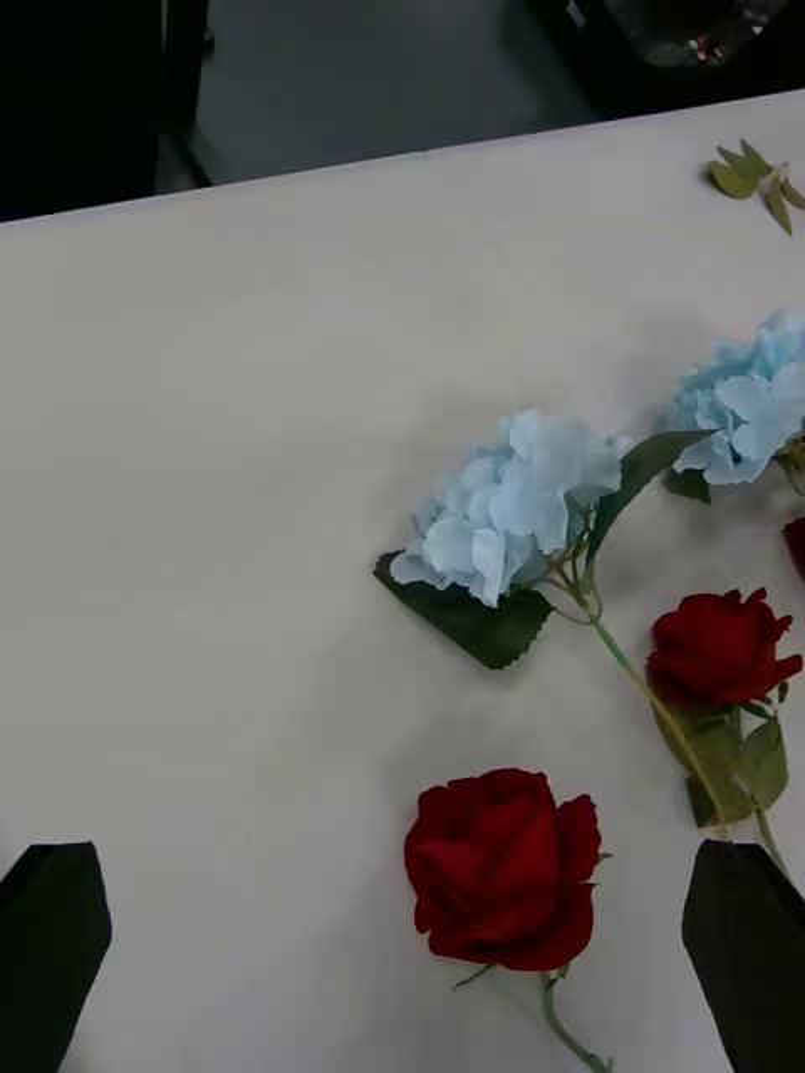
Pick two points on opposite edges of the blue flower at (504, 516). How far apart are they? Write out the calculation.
Physical size ≈ 11.1 cm
Edge pixels: (439, 588), (586, 427)
Size in the image = √((586 − 439)² + (588 − 427)²) = 218 px
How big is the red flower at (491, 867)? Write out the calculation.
Physical size ≈ 8.3 cm
Edge pixels: (405, 858), (591, 878)
Size in the image = √((591 − 405)² + (878 − 858)²) = 187 px
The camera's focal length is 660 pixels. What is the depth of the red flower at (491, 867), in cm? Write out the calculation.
Depth = focal length × physical size / size in the image = 660 × 8.3 / 187 = 29.3 cm
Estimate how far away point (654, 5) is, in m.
1.91
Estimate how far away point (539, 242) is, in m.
0.51
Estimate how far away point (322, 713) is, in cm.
32.4
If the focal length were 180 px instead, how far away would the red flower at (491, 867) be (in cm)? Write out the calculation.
Depth = focal length × physical size / size in the image = 180 × 8.3 / 187 = 8.0 cm
